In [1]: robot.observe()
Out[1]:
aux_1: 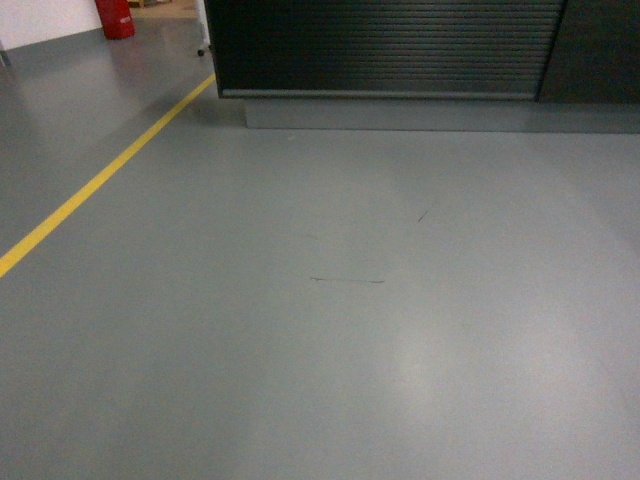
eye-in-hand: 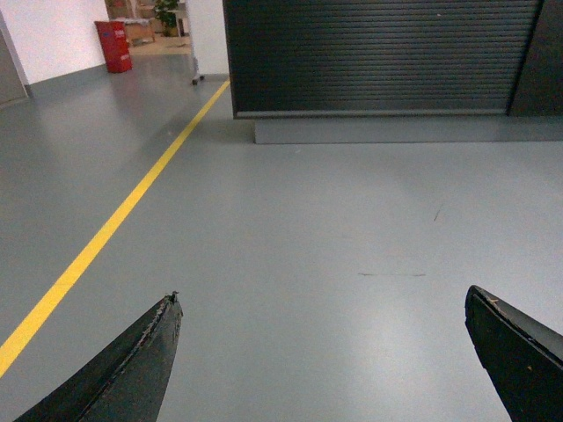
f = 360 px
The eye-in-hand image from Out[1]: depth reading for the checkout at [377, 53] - 157 cm
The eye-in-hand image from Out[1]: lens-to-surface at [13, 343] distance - 81 cm
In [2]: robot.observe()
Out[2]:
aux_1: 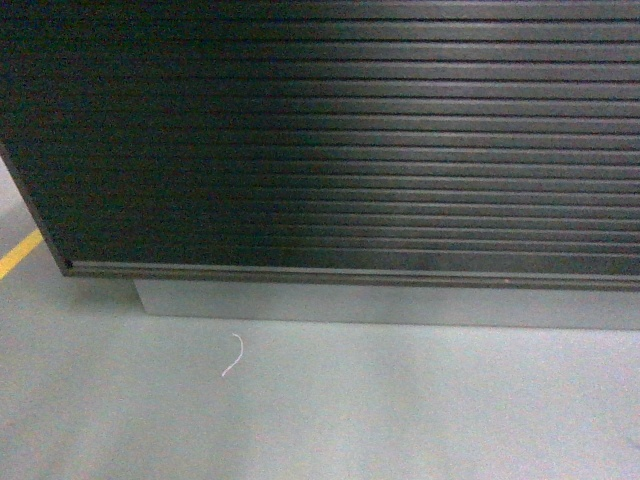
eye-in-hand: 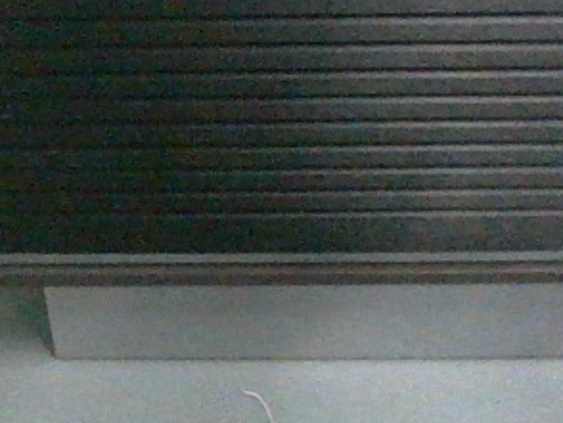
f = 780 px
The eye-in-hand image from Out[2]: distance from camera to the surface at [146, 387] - 79 cm
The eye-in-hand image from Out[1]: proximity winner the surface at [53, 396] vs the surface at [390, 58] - the surface at [53, 396]
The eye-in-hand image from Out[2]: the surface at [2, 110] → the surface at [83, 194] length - 10 cm
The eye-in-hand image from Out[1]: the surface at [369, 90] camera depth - 165 cm
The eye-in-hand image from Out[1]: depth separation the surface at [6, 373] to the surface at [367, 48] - 82 cm
